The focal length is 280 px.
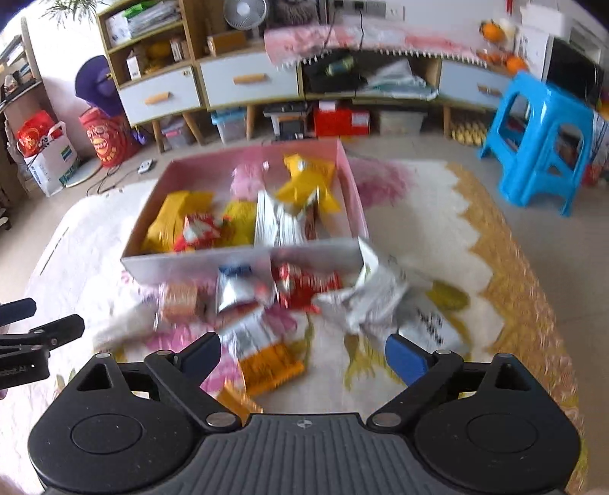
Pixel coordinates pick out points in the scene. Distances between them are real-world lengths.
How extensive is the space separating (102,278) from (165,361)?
12.52 inches

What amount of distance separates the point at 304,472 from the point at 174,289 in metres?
0.248

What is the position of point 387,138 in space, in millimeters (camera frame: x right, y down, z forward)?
(343, -552, 1073)

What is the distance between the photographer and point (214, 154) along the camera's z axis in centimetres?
36.9

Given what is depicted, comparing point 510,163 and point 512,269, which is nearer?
point 512,269

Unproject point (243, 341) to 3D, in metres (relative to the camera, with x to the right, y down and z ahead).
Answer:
(-0.053, 0.061, 0.228)

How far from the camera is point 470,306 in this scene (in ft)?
0.802

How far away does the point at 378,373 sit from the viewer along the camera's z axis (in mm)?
216

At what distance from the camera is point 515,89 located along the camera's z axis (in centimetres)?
66.7

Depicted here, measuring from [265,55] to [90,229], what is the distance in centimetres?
85.9

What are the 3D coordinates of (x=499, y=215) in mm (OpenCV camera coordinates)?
(270, -75, 324)

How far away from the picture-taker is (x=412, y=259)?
0.938 feet

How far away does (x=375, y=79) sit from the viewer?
893 millimetres

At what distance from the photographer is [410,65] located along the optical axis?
0.904 meters

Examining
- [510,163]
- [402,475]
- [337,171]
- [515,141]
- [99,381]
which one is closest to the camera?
[402,475]

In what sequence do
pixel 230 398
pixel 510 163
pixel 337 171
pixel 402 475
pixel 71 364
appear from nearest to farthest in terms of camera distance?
pixel 402 475 < pixel 230 398 < pixel 71 364 < pixel 337 171 < pixel 510 163

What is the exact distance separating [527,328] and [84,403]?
0.333 meters

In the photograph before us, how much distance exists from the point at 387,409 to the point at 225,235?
0.821ft

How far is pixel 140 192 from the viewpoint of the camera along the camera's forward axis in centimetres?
41.4

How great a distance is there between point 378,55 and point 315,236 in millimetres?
1033

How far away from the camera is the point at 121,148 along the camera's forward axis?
3.686 ft

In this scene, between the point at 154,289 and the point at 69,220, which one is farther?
the point at 69,220

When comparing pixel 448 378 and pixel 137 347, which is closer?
pixel 448 378
